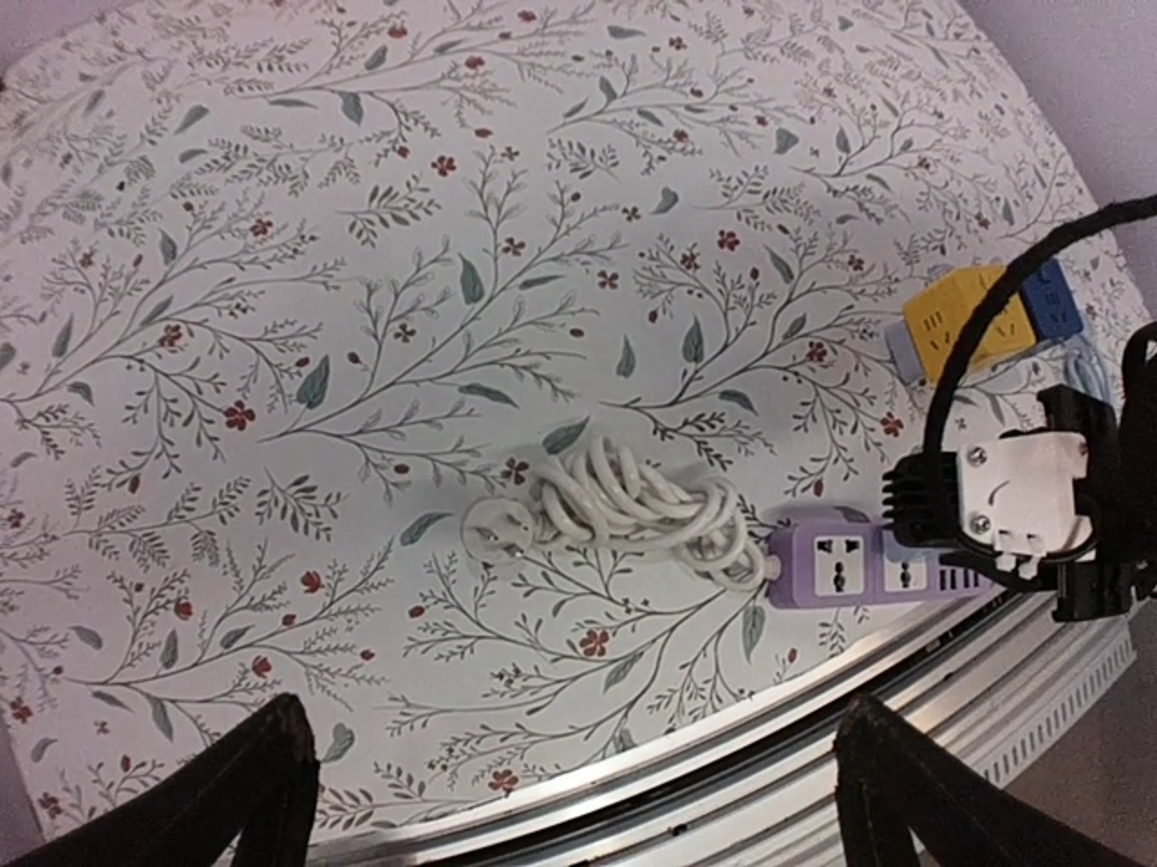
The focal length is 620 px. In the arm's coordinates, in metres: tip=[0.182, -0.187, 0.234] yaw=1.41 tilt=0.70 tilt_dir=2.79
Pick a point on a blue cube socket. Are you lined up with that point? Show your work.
Blue cube socket: at (1045, 293)
Going straight down, the gripper lands at: (502, 631)
Gap right in the picture ≈ 0.351 m
Gap up in the picture ≈ 0.201 m
Picture right, in the arm's axes = (cos(yaw), sin(yaw)) = (cos(1.41), sin(1.41)) = (0.160, 0.987)
Picture up, in the arm's axes = (-sin(yaw), cos(yaw)) = (-0.987, 0.160)
Move = gap right × picture right + gap up × picture up = 0.351 × (0.160, 0.987) + 0.201 × (-0.987, 0.160) = (-0.142, 0.379) m
New position = tip + move = (0.182, -0.187) + (-0.142, 0.379) = (0.040, 0.192) m
Distance to move = √((-0.142)² + 0.379²) = 0.405 m
Lined up (within 0.02 m)? 0.405 ≥ 0.02, so no
